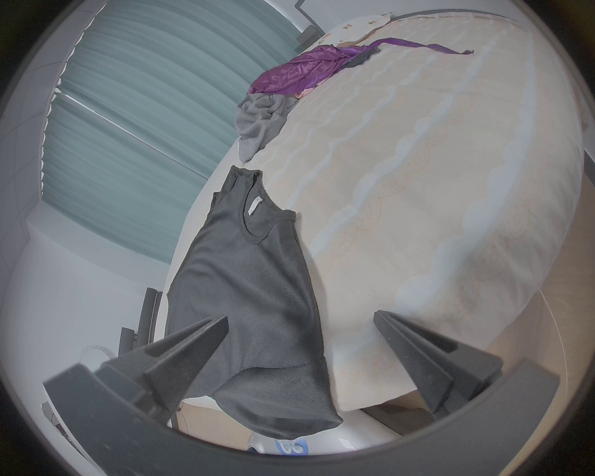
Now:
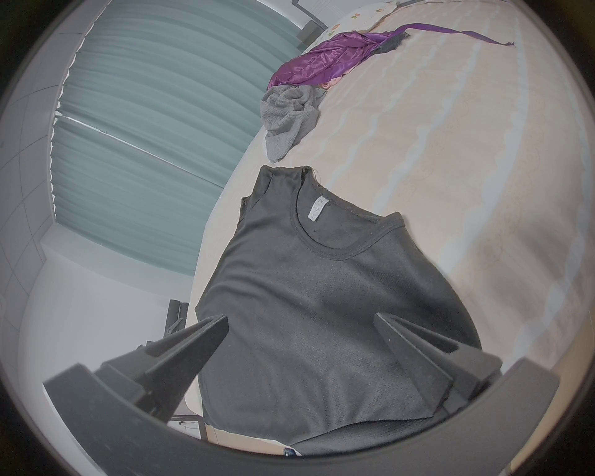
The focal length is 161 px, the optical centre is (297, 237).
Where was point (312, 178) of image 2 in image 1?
[260, 180]
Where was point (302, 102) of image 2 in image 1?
[271, 111]
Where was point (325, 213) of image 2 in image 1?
[257, 209]
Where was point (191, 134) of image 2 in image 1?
[181, 124]
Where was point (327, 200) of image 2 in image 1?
[261, 199]
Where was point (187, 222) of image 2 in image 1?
[170, 211]
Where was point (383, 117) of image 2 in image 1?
[318, 131]
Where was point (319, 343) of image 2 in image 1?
[234, 307]
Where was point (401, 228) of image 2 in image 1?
[285, 221]
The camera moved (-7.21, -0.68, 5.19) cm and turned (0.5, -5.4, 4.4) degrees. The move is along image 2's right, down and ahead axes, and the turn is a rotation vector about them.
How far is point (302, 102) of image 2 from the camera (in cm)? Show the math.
Same point in image 1: (271, 111)
Lens distortion: too large to triangulate
Depth by eye ≈ 30.7 cm
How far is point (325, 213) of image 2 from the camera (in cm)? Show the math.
Same point in image 1: (257, 209)
Lens distortion: small
Corrected for the turn = (257, 209) rotated by (-0.5, 5.4, -4.4) degrees = (271, 213)
Shift in x = 271 - 325 = -54 px
Pixels from centre = 271 - 297 = -26 px
Depth = (focal length · move right - pixels from centre · move ahead) / shift = (161 · (-7.21) - (-26) · 5.19) / (-54) = (-1160.81 - (-134.94)) / (-54) = -1025.87 / (-54) = 19.0 cm
